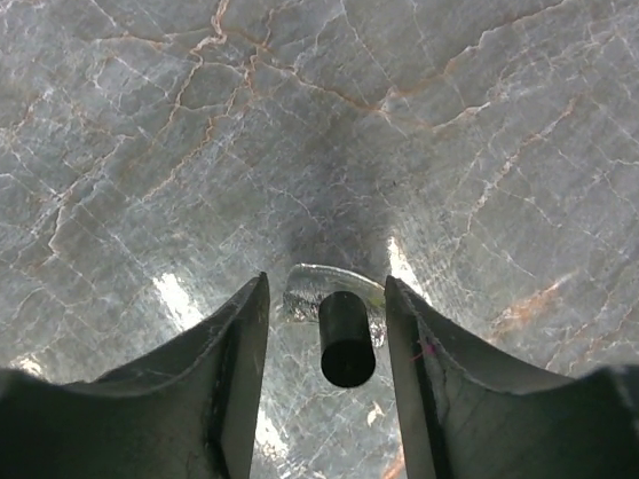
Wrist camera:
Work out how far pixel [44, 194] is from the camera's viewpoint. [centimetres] 17.4 cm
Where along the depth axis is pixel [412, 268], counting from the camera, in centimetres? 18.1 cm
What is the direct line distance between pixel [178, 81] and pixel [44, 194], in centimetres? 6.8 cm
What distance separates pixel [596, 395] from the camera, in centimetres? 3.8 cm
